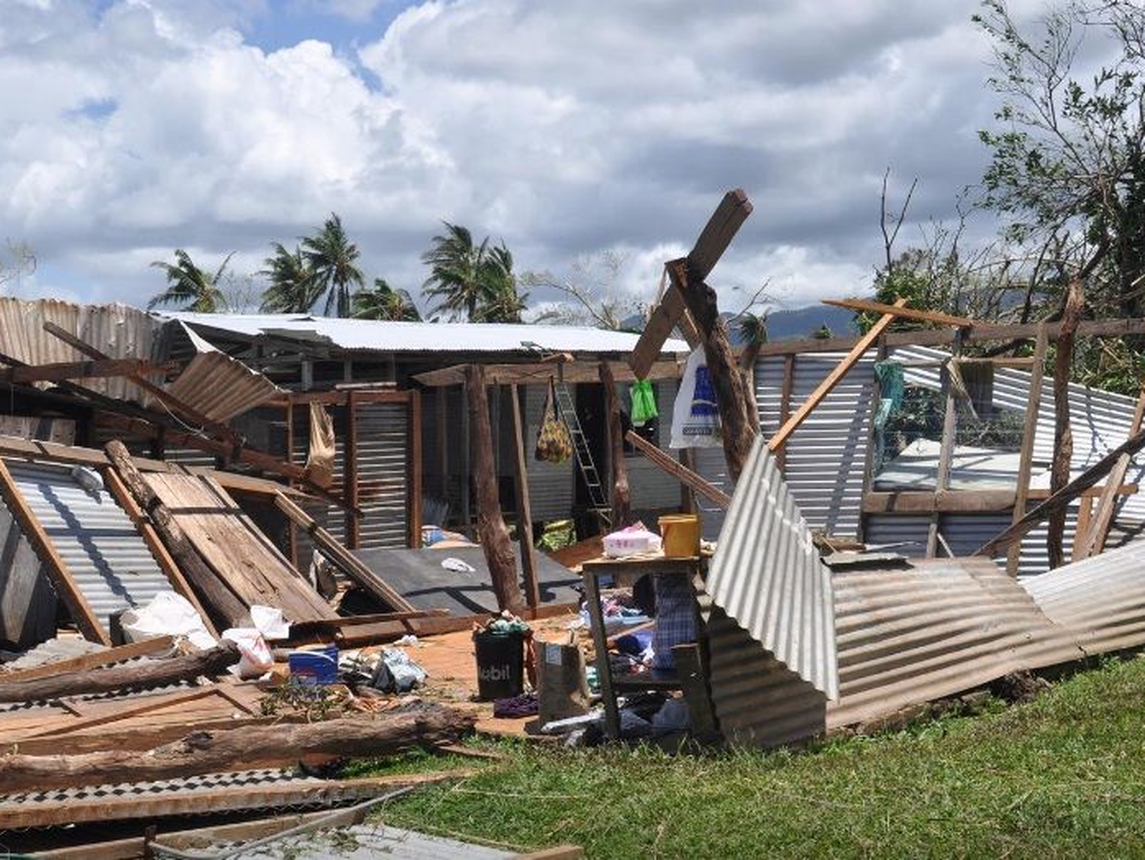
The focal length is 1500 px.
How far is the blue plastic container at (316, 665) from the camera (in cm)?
1019.5
